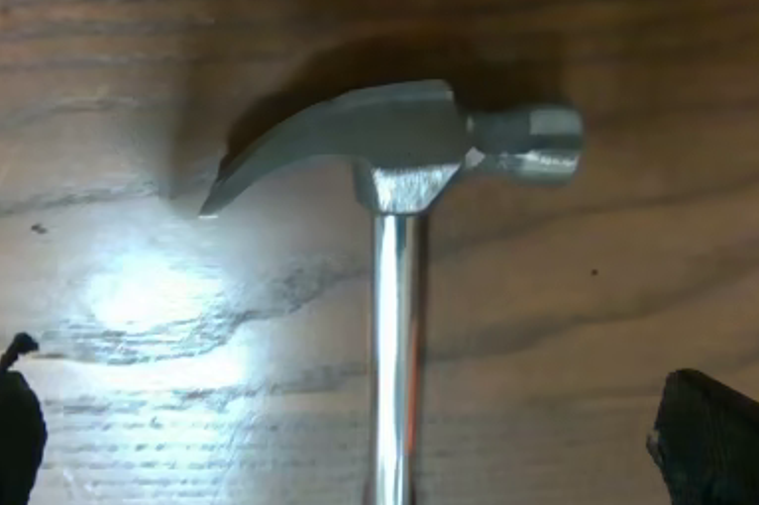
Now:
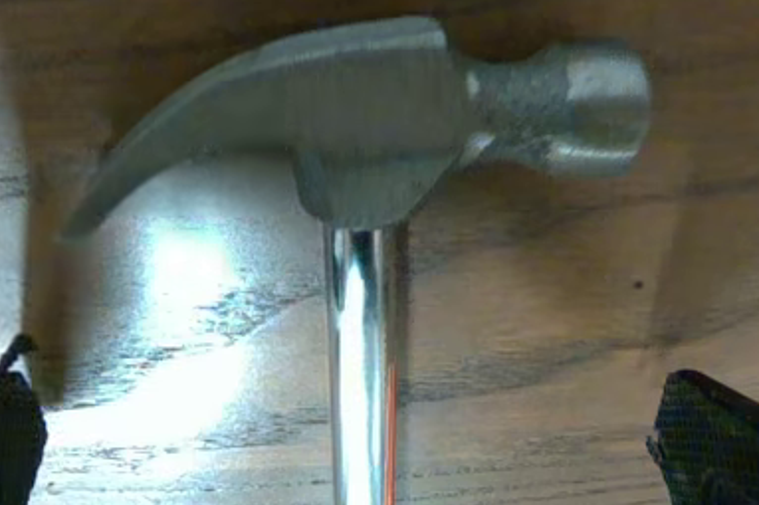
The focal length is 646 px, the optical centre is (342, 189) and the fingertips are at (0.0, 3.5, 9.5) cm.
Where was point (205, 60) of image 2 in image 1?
[297, 104]
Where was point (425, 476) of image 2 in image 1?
[437, 425]
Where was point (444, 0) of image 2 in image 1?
[459, 66]
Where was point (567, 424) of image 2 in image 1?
[545, 385]
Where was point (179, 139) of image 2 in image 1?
[278, 156]
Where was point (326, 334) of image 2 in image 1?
[369, 304]
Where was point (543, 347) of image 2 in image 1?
[525, 319]
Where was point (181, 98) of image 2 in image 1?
[281, 129]
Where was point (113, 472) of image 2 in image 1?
[202, 411]
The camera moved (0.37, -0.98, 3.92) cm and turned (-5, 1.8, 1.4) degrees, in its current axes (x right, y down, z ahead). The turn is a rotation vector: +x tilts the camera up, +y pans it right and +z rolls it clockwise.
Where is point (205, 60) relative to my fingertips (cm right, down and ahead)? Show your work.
Same point in image 1: (297, 104)
Lens distortion: small
Corrected for the turn = (297, 104) rotated by (5, -1.8, -1.4) degrees = (273, 47)
Parallax in x = 273 - 205 = 68 px
Pixels from centre = 273 - 342 = -69 px
Depth = (focal length * move right - pixels from centre * move ahead) / parallax = (646 * 0.37 - (-69) * 3.92) / 68 = (239.02 - (-270.48)) / 68 = 509.5 / 68 = 7.5 cm
Right of the camera = (x - centre x) * depth / focal length = (205 - 342) * 7.5 / 646 = -1.6 cm
Down from the camera = (y - centre y) * depth / focal length = (60 - 189) * 7.5 / 646 = -1.5 cm
From the fingertips = (right, down, depth) - fingertips = (-1.6, -1.5, 7.5) - (0.0, 3.5, 9.5) = (-1.6, -5.0, -2.0) cm
Is that point where the fingertips would close? no
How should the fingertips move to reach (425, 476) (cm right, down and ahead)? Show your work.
Same point in image 1: (437, 425)
Lens distortion: small
Corrected for the turn = (437, 425) rotated by (5, -1.8, -1.4) degrees = (419, 360)
Parallax in y = 360 - 476 = -116 px
Pixels from centre = 360 - 189 = 171 px
Depth = (focal length * move down - pixels from centre * move ahead) / parallax = (646 * (-0.98) - 171 * 3.92) / (-116) = (-633.08 - 670.32) / (-116) = -1303.4 / (-116) = 11.2 cm
Right of the camera = (x - centre x) * depth / focal length = (425 - 342) * 11.2 / 646 = 1.4 cm
Down from the camera = (y - centre y) * depth / focal length = (476 - 189) * 11.2 / 646 = 5.0 cm
From the fingertips = (right, down, depth) - fingertips = (1.4, 5.0, 11.2) - (0.0, 3.5, 9.5) = (1.4, 1.5, 1.7) cm
Is that point where the fingertips would close? no
